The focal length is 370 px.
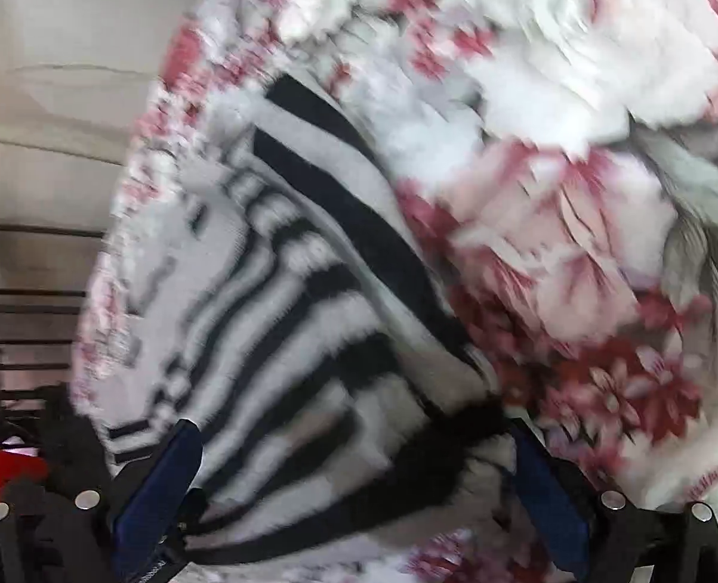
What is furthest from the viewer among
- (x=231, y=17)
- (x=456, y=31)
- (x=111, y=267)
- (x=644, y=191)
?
(x=111, y=267)

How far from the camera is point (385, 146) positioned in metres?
0.130

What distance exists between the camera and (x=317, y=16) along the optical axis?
15.5 centimetres

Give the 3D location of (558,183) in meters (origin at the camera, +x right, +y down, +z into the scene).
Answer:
(0.053, -0.029, 0.085)

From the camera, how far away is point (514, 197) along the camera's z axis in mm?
94

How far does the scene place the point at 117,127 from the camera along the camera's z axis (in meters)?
0.649

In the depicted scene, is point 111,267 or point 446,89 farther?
point 111,267

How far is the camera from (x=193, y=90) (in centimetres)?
22.5

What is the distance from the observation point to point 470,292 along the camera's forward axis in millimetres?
104

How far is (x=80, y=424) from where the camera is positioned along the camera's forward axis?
18.81 inches

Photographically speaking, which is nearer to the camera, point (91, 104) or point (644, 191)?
point (644, 191)

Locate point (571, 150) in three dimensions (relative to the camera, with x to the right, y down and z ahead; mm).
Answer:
(57, -39, 82)

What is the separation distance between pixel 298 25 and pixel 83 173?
33.11 inches

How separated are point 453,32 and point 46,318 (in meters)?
1.351

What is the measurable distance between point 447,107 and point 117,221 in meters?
0.366

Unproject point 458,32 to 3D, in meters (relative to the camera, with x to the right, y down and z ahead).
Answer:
(0.036, -0.094, 0.105)

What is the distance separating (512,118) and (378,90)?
0.199ft

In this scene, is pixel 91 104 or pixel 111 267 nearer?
pixel 111 267

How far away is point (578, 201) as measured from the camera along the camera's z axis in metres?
0.081

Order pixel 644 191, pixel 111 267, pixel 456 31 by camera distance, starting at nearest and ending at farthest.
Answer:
pixel 644 191 → pixel 456 31 → pixel 111 267

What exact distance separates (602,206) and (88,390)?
69.8 centimetres

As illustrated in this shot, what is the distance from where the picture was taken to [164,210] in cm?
25.6

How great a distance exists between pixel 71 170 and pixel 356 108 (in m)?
0.897
